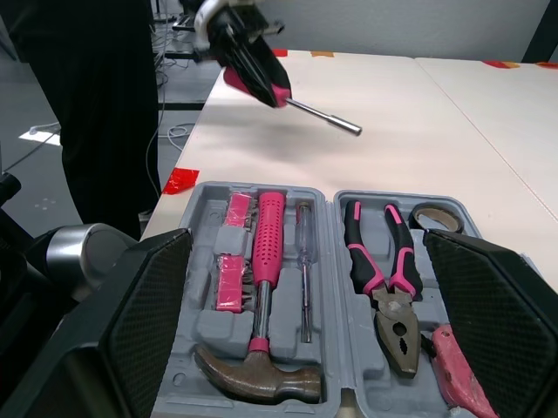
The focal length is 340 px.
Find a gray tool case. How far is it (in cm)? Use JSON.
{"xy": [347, 354], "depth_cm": 20.0}
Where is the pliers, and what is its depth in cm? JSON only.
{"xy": [396, 322], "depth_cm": 21.5}
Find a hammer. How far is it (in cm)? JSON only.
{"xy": [256, 382], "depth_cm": 18.5}
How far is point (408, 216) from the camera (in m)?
0.305
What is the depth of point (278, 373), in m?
0.189
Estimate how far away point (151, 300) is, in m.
0.071
